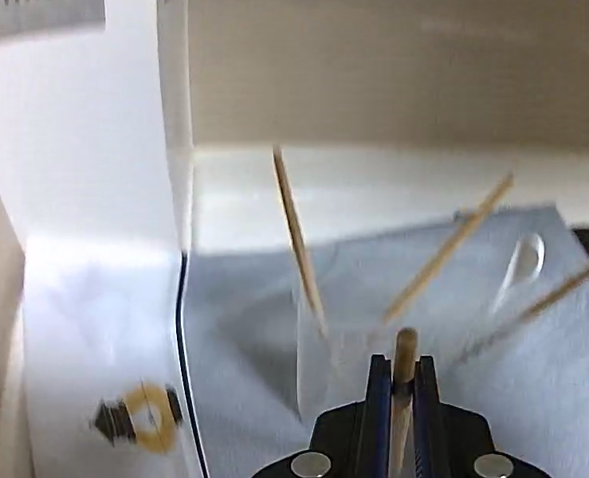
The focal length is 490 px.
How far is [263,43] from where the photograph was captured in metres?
0.429

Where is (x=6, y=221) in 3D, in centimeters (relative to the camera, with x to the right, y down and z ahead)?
(-23.3, -1.4, 34.4)

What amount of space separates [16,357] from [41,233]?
0.099 metres

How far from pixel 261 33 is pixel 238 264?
0.208m

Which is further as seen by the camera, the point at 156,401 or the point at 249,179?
the point at 249,179

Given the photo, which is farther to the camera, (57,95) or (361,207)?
(361,207)

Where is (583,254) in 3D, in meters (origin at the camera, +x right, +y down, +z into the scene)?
(0.305, 0.016, 0.457)

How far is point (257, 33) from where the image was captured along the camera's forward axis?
420mm

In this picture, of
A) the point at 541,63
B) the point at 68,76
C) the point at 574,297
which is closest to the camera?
the point at 68,76

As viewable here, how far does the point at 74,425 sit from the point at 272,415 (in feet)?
0.516

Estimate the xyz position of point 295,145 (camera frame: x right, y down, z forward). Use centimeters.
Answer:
(-0.1, -9.9, 51.9)

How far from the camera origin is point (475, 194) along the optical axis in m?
0.552

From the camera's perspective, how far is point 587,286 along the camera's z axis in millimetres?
418

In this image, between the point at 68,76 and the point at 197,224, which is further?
the point at 197,224

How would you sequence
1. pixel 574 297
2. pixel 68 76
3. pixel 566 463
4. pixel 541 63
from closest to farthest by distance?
pixel 68 76, pixel 566 463, pixel 574 297, pixel 541 63

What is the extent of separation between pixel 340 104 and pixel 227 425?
323mm

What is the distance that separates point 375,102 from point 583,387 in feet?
1.139

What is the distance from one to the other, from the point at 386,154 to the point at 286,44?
175 mm

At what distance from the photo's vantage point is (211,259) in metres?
0.416

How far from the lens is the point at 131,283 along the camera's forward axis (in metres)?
0.393

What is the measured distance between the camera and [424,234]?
494 mm

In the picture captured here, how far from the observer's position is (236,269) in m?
0.429

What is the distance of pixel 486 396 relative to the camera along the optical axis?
37.8cm
